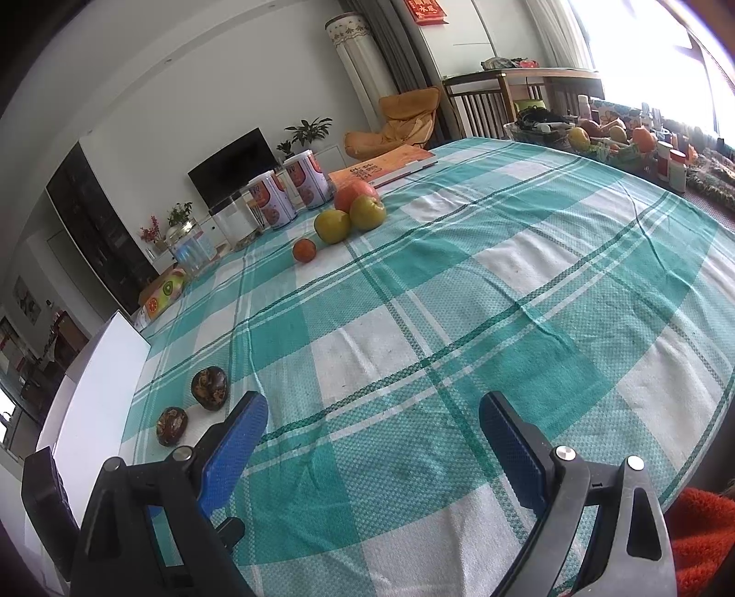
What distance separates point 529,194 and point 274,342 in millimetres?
352

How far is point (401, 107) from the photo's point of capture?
6.094 feet

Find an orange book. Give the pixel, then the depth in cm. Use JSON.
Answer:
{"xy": [386, 168], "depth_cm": 50.3}

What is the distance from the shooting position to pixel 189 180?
223.2cm

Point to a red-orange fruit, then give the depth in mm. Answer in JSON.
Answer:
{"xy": [354, 194], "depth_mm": 376}

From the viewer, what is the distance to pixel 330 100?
222.4cm

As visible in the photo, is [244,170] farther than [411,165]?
Yes

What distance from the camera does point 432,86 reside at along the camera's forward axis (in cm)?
176.6

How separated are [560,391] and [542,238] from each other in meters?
0.165

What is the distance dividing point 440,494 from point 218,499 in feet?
0.359

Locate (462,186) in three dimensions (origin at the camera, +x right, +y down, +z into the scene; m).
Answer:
(0.133, -0.191, 0.372)

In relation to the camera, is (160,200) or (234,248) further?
(160,200)

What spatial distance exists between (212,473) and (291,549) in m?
0.110

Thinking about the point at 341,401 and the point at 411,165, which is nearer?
the point at 341,401

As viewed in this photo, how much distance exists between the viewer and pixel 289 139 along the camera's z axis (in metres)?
2.341

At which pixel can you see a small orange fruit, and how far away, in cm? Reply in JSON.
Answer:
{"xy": [304, 250], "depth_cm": 36.2}

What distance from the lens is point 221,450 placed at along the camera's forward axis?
0.072 meters

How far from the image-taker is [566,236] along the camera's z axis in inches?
8.74

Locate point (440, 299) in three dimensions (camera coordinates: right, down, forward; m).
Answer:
(0.056, -0.013, 0.229)

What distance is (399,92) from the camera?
2.047 metres
